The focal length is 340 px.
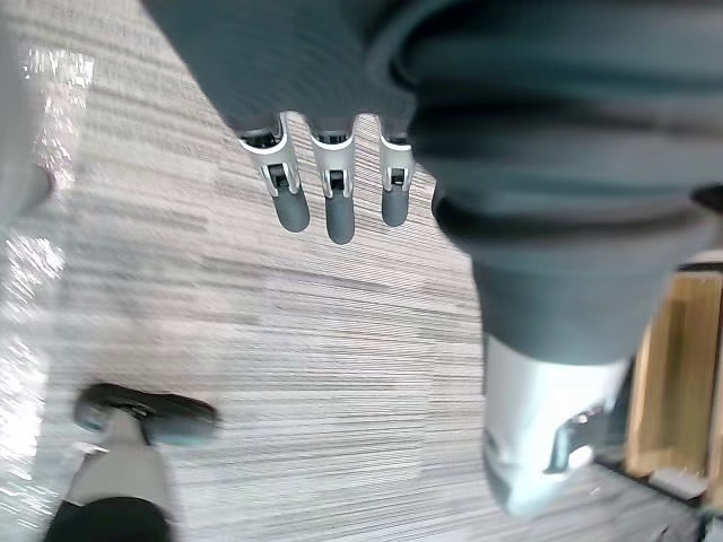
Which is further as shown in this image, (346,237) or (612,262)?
(346,237)

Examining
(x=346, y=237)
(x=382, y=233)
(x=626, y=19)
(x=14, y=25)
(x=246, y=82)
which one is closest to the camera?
(x=626, y=19)

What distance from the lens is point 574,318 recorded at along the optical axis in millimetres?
61

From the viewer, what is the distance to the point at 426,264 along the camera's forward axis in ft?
2.403

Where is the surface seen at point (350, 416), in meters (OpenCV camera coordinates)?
(-0.037, 0.261, 0.662)

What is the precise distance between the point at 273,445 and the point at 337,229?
0.538 m

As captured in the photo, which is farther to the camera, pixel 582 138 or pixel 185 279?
pixel 185 279

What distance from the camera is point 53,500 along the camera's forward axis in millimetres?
449

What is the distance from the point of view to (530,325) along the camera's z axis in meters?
0.065

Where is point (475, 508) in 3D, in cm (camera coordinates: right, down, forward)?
(25.4, 54.6, 82.2)

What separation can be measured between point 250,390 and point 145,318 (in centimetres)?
19.4

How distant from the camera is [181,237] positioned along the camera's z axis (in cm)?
50.8

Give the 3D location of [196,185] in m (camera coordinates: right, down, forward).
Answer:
(-0.262, -0.145, 0.514)

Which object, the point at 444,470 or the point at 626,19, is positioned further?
the point at 444,470

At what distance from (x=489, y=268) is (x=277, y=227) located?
0.551m

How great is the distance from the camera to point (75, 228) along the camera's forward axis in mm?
451

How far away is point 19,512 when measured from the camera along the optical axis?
1.417 ft

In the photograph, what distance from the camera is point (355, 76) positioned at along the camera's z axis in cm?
6.7

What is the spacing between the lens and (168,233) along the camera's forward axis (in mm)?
500

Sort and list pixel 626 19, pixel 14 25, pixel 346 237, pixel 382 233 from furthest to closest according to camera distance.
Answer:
pixel 382 233 > pixel 14 25 > pixel 346 237 > pixel 626 19

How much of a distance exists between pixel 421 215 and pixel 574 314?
68.4 cm

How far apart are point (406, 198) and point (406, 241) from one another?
53.3cm

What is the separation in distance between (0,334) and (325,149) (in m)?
0.545
